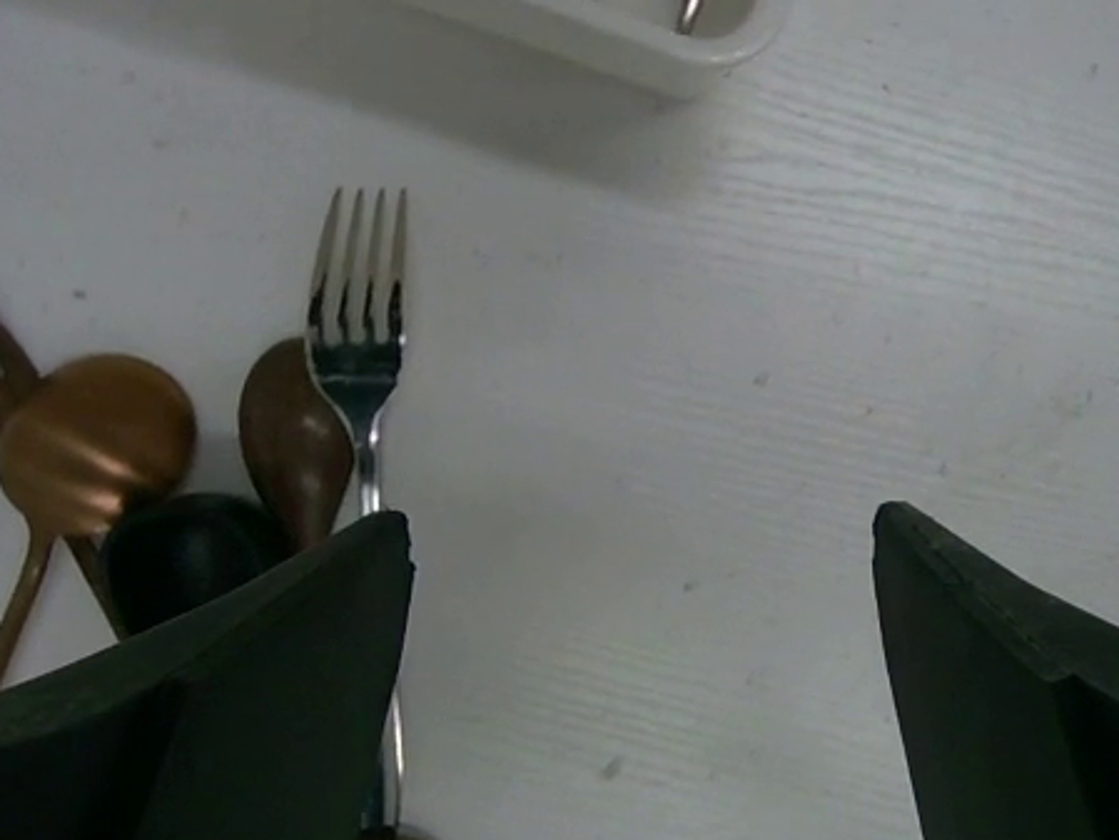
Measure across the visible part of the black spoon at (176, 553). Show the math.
Real span ≈ 4.3 cm
Endpoints: (107, 584), (264, 514)
Span in pixels = √((264 - 107)² + (584 - 514)²) = 172 px
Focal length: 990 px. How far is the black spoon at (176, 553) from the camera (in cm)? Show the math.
Depth = focal length × real span / span in pixels = 990 × 4.3 / 172 = 24.8 cm
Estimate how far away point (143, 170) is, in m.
0.27
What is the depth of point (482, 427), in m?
0.28
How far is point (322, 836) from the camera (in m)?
0.11
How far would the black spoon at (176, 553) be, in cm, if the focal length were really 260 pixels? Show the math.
Depth = focal length × real span / span in pixels = 260 × 4.3 / 172 = 6.5 cm
